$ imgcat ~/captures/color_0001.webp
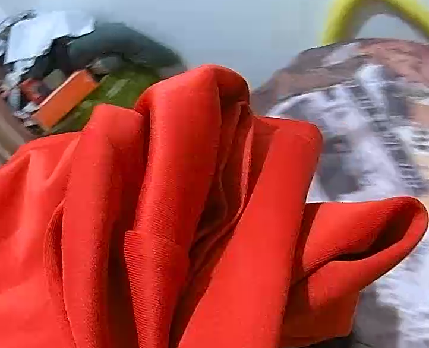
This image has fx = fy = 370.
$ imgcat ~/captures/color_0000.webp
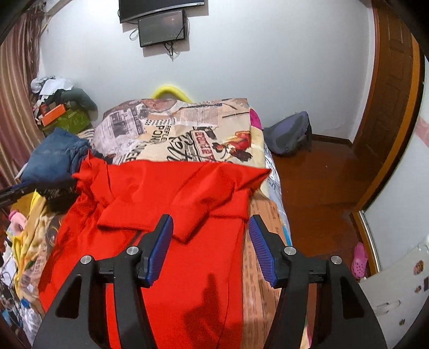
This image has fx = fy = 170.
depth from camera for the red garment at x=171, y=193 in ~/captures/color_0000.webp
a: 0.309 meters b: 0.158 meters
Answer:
a
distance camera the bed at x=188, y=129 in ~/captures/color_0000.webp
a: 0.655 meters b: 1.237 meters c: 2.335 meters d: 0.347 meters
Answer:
a
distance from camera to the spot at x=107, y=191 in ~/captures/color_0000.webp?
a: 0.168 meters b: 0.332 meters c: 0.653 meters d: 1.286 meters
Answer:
b
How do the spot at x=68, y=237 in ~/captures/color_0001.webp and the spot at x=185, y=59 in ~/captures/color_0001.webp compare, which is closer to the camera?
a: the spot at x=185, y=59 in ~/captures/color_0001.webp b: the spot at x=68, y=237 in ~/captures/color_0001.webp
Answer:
b
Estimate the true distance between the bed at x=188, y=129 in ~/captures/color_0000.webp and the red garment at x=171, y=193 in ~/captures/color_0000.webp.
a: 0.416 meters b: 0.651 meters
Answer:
a
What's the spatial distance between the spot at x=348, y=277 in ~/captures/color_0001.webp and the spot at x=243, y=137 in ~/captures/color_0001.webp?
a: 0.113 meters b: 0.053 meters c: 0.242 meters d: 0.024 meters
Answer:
b
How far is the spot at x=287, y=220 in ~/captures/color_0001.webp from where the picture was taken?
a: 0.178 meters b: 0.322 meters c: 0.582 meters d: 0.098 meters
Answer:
d
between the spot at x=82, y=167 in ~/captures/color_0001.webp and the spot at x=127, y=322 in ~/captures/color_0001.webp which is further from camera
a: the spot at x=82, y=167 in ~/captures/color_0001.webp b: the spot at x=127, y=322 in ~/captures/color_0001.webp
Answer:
a
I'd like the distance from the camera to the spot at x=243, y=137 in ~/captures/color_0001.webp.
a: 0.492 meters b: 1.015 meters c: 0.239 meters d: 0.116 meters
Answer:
d
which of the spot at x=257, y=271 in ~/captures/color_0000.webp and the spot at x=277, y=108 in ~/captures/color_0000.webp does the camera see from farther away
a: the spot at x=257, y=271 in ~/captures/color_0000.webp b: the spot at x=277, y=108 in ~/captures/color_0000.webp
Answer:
b
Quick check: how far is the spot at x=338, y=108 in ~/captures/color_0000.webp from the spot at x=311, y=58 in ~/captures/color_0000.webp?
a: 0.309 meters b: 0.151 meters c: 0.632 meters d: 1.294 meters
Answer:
c
